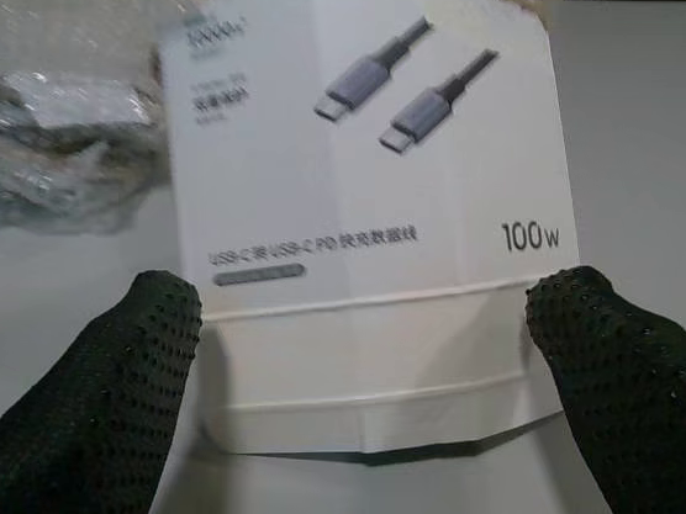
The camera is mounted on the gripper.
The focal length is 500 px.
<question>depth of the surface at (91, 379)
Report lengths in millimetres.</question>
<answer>Estimated at 62 millimetres.</answer>
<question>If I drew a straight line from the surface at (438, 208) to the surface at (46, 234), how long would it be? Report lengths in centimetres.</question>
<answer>Looks like 14.5 centimetres.</answer>
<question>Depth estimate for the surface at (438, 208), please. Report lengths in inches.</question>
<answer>I'd say 4.1 inches.</answer>
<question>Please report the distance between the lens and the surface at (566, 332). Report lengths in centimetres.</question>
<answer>The surface at (566, 332) sits about 8.9 centimetres away.</answer>
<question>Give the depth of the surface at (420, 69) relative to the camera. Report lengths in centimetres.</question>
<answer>Approximately 10.7 centimetres.</answer>
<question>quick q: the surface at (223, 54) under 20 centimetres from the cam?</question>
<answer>Yes</answer>
